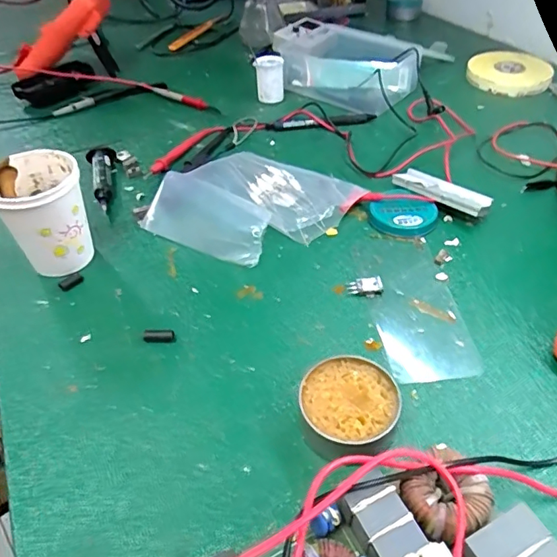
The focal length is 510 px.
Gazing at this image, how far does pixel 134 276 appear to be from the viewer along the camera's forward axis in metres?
0.452

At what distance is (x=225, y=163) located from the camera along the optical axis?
551 mm

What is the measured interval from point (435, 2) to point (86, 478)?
3.958 feet

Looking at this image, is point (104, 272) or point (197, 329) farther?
point (104, 272)

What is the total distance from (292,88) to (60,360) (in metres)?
0.481

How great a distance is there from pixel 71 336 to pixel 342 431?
226 mm

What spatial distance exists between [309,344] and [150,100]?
47.4cm

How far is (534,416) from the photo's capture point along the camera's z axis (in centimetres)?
33.9

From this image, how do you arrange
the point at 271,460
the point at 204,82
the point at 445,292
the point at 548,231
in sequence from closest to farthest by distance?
the point at 271,460
the point at 445,292
the point at 548,231
the point at 204,82

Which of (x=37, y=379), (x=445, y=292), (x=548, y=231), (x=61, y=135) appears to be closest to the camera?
(x=37, y=379)

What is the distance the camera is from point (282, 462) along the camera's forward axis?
1.065ft

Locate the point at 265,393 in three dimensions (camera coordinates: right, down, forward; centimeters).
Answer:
(-0.9, 8.1, 36.1)

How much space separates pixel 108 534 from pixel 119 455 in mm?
48

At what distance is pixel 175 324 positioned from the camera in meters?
0.407

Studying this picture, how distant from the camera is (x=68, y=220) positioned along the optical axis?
0.417 m

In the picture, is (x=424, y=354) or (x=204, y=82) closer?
(x=424, y=354)

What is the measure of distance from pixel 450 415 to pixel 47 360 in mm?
295

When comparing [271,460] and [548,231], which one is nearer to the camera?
[271,460]

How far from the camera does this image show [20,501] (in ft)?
1.015

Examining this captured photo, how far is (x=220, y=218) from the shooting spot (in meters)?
0.475

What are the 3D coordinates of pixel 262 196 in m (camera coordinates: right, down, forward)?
(-0.016, -0.083, 0.514)

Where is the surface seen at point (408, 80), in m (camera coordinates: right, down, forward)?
(0.177, -0.269, 0.682)

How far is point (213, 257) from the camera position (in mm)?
457
